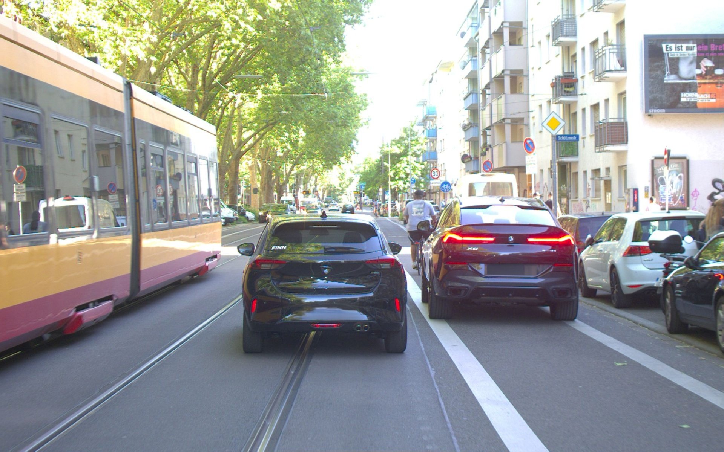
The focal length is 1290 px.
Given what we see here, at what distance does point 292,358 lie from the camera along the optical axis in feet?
43.1

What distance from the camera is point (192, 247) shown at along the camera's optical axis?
21.8 m

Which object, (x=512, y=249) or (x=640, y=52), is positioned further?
(x=640, y=52)

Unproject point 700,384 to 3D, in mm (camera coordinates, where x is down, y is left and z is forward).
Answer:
(1443, -3022, 11471)

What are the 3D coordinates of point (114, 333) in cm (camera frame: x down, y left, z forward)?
(136, 298, 1574)

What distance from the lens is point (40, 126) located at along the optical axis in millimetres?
12368

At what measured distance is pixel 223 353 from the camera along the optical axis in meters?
13.5

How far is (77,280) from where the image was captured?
13543 millimetres

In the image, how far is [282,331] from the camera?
41.3ft

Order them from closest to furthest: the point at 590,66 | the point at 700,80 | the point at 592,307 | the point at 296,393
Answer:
the point at 296,393, the point at 592,307, the point at 700,80, the point at 590,66

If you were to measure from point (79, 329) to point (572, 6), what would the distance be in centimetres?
5069

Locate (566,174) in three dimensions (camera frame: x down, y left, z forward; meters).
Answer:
(-2.33, -10.39, 64.77)

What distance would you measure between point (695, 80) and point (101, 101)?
3398 centimetres

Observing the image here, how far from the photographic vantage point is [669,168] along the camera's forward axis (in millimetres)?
45844

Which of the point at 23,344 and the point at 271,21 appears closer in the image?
the point at 23,344

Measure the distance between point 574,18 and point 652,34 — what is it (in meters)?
13.0

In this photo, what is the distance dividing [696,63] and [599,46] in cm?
1089

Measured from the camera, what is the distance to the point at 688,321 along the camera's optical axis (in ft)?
50.5

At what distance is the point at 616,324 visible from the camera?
57.1 feet

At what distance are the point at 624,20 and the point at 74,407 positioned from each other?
43.4 meters

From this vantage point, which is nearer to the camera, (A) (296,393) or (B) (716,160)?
(A) (296,393)

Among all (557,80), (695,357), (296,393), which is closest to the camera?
(296,393)

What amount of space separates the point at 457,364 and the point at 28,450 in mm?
5380
